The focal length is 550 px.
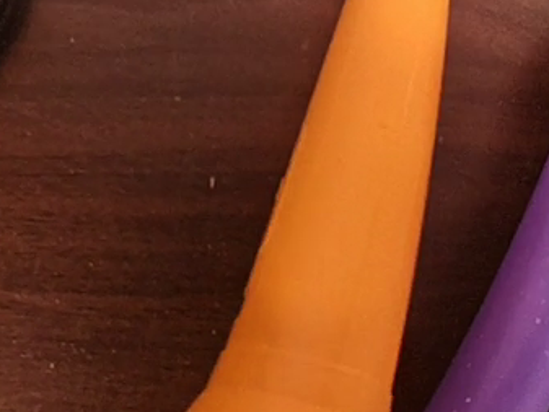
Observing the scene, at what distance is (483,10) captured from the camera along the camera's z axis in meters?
0.199

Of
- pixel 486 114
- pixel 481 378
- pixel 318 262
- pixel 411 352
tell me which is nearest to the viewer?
pixel 318 262

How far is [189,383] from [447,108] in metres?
0.123

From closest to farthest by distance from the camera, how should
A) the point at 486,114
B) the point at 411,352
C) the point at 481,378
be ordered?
the point at 481,378 → the point at 411,352 → the point at 486,114

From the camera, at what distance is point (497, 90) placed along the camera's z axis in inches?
7.47

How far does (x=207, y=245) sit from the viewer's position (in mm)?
155

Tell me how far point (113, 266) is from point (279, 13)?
99mm

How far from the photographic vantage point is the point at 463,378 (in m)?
0.140

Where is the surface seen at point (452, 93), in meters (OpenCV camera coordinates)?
(0.062, -0.039, 0.185)

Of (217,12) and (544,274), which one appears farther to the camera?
(217,12)

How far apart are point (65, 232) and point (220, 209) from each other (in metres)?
0.045

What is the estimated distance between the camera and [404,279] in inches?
4.44

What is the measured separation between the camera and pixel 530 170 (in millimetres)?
184

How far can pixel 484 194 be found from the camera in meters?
0.178

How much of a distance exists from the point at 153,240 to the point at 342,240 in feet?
0.213

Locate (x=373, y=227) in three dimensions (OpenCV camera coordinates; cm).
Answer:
(2.0, 0.4, 11.1)

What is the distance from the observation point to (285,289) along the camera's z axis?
105mm

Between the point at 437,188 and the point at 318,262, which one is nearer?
the point at 318,262

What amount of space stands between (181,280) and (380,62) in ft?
0.260

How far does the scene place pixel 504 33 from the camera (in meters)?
0.198

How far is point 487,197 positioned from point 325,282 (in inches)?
3.85

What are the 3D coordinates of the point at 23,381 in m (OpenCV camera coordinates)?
(-0.069, 0.048, 0.136)

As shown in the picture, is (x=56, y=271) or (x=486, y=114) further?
(x=486, y=114)
